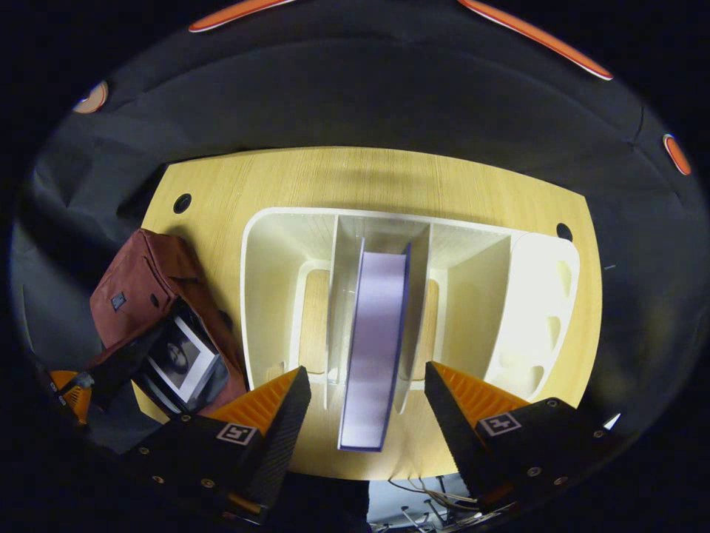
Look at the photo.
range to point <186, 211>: 40 centimeters
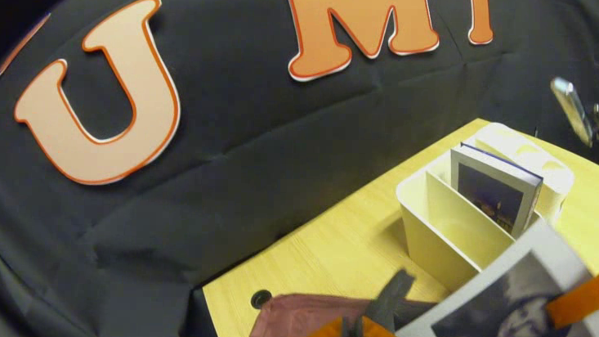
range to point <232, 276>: 58 centimeters
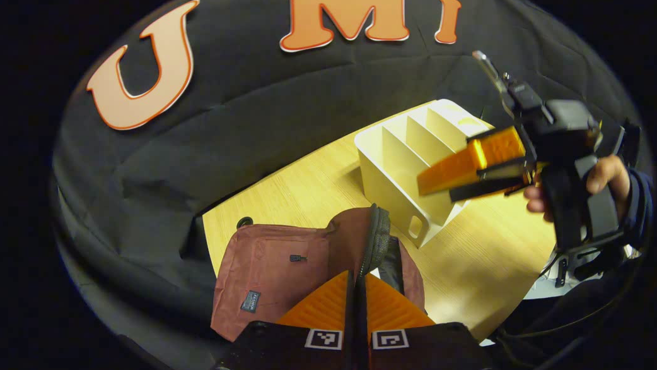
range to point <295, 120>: 53 centimeters
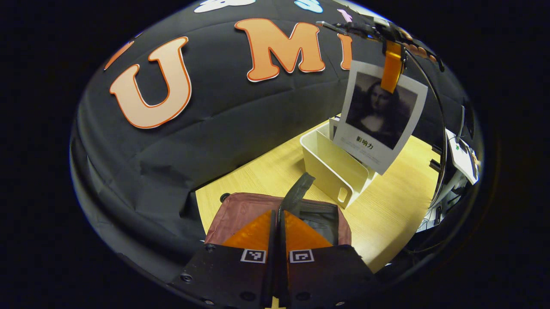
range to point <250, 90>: 39 centimeters
